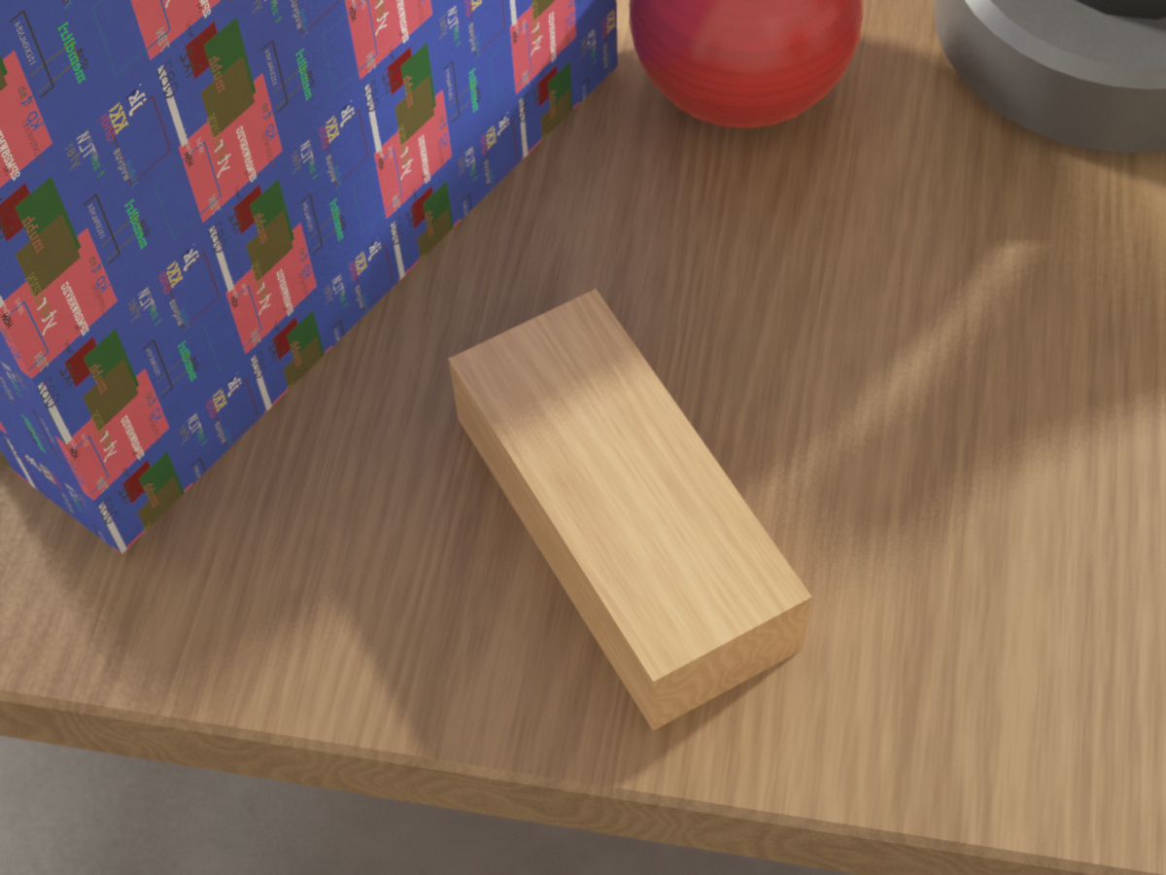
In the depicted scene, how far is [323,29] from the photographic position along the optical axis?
43.6 centimetres

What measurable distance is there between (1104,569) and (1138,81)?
0.456ft

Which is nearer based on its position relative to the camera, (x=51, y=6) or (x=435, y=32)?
(x=51, y=6)

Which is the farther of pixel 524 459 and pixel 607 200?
pixel 607 200

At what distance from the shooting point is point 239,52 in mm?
415

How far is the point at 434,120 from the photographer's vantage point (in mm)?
499

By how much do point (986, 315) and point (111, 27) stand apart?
10.03 inches

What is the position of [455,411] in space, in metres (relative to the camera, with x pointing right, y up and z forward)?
(-0.034, 0.007, 0.509)

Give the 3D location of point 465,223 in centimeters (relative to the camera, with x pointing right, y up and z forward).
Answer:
(-3.4, 6.1, 54.2)

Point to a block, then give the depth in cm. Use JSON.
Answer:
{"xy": [629, 508], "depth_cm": 45.9}

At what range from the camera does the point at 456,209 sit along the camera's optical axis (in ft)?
1.76

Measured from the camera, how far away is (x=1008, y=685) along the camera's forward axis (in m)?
0.46

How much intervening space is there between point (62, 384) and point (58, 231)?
0.04m

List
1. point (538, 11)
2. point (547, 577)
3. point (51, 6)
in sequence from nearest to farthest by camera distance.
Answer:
point (51, 6) → point (547, 577) → point (538, 11)

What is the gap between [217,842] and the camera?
125.5 centimetres

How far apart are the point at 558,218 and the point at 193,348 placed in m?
0.12

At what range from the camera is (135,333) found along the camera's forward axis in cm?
44.1

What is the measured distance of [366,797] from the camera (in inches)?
49.93
